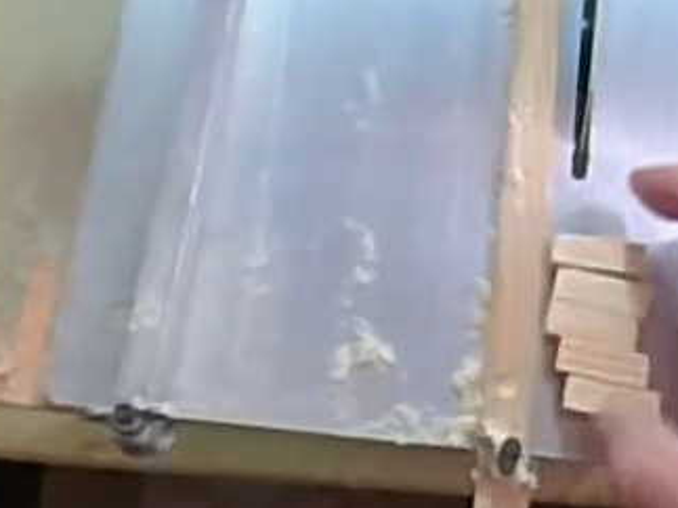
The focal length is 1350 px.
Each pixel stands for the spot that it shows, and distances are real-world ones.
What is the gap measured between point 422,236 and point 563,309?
48mm

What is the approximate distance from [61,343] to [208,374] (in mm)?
46

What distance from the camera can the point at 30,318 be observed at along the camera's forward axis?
414 millimetres

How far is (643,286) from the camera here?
1.287 ft

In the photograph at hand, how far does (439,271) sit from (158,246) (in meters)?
0.084

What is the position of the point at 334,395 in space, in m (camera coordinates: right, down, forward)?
(-0.001, 0.041, 0.398)

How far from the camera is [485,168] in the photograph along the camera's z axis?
41.5cm

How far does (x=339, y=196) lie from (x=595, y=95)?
0.089 meters

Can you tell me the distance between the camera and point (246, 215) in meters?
0.410

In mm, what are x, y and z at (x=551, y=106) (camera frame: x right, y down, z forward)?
(66, -46, 415)

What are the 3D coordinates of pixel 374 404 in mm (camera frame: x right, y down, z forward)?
(11, 44, 397)

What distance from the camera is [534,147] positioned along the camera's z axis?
41.0 cm

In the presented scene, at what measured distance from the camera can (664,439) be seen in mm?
340

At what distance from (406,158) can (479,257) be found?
39 millimetres

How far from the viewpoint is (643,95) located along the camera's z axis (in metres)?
0.422

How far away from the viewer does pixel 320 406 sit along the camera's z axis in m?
0.398

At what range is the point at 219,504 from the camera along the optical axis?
80.4 centimetres

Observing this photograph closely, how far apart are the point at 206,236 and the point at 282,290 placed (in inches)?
1.09
